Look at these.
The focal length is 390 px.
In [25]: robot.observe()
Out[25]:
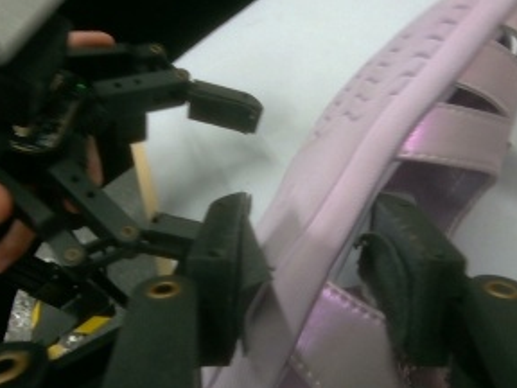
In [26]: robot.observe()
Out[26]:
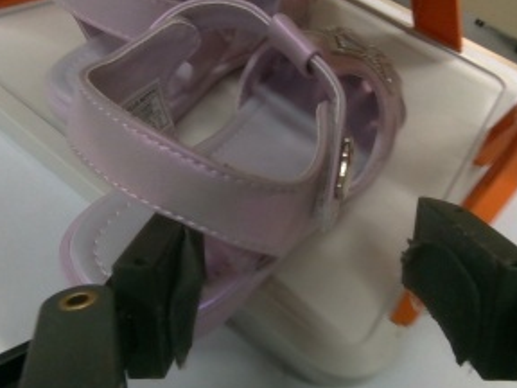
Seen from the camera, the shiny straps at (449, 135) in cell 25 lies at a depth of 9.3 centimetres.
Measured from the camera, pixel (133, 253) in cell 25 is 16.5 centimetres away.
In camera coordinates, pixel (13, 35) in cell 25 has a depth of 13.6 centimetres.
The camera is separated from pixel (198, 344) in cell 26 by 12.5 centimetres.
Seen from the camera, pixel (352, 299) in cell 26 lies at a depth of 13.6 centimetres.
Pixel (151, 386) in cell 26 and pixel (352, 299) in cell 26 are 7.1 centimetres apart.
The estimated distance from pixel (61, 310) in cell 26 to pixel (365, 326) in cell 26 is 9.9 centimetres.
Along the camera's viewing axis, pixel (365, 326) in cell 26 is 13.0 centimetres out.
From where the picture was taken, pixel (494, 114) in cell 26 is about 23.2 centimetres away.
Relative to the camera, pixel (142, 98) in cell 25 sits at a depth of 20.3 centimetres.
